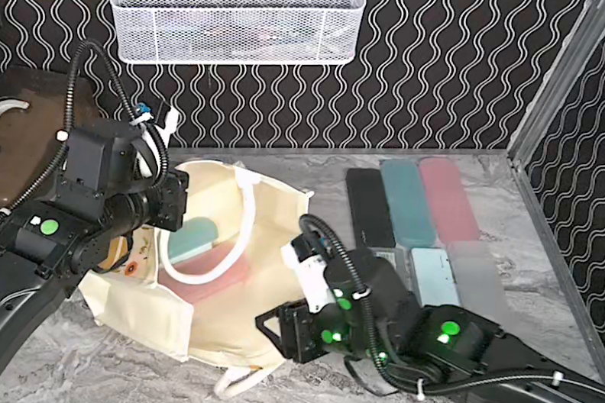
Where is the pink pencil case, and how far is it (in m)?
(455, 219), 1.120 m
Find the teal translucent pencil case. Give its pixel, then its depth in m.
(411, 211), 1.108 m
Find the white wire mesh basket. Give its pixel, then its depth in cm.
(155, 14), 86.4 cm
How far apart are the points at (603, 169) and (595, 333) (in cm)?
29.4
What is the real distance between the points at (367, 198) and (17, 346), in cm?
82.0
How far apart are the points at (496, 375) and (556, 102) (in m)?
0.840
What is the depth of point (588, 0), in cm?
98.9
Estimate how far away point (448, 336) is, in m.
0.536
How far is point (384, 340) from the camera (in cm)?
55.5
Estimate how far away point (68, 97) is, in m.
0.523
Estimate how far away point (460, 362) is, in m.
0.516
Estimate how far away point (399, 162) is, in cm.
121.7
